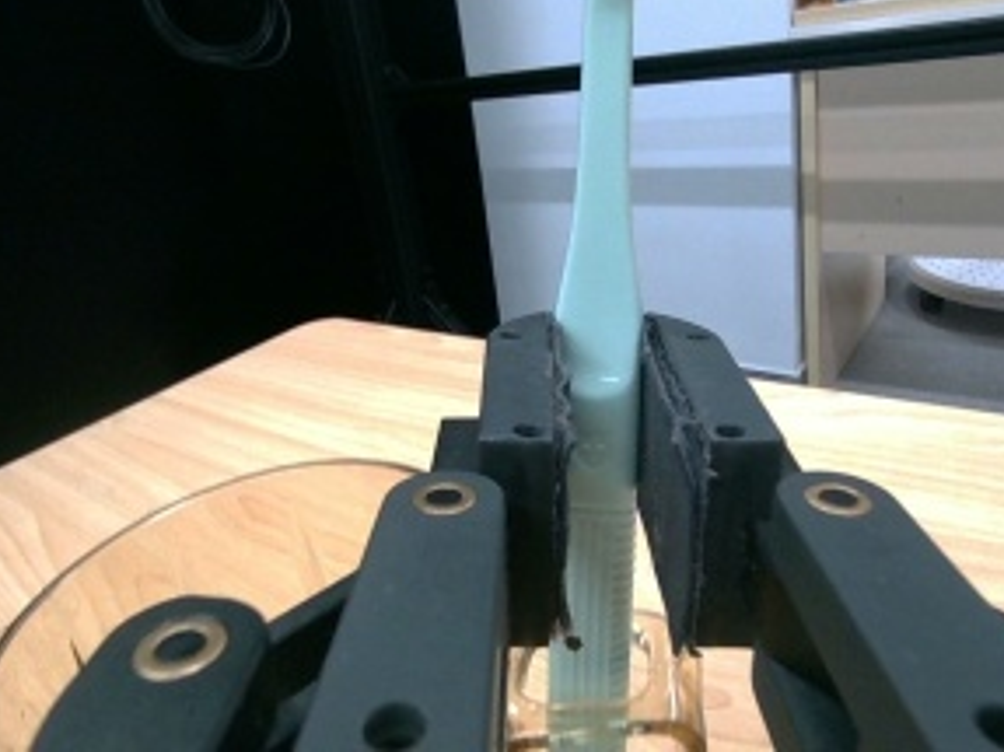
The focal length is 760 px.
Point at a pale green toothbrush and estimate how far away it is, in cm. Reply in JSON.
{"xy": [603, 229], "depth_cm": 10.2}
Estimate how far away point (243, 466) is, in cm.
36.9
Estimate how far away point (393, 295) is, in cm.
152.2
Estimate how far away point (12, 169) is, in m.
1.074
